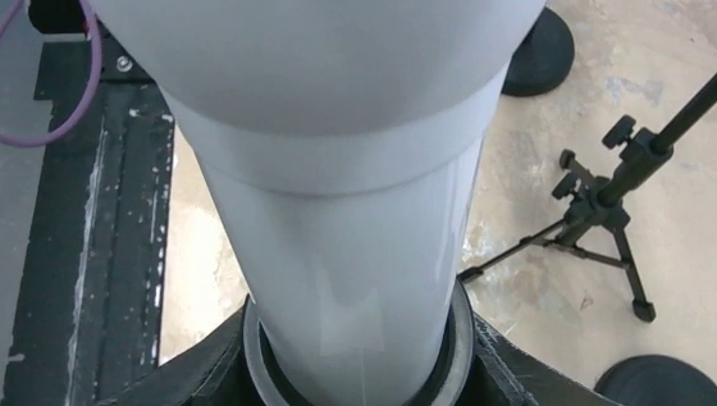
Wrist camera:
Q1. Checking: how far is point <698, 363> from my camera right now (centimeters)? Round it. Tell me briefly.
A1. The distance from the camera to point <698, 363> is 43 centimeters.

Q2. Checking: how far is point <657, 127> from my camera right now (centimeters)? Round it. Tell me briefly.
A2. The distance from the camera to point <657, 127> is 52 centimeters.

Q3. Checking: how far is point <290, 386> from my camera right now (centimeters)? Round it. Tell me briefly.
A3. The distance from the camera to point <290, 386> is 10 centimeters.

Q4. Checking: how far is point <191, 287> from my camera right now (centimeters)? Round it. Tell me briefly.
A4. The distance from the camera to point <191, 287> is 45 centimeters.

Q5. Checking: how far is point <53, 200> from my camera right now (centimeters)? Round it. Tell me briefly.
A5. The distance from the camera to point <53, 200> is 47 centimeters.

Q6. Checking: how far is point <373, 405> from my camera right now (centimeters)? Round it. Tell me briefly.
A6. The distance from the camera to point <373, 405> is 9 centimeters.

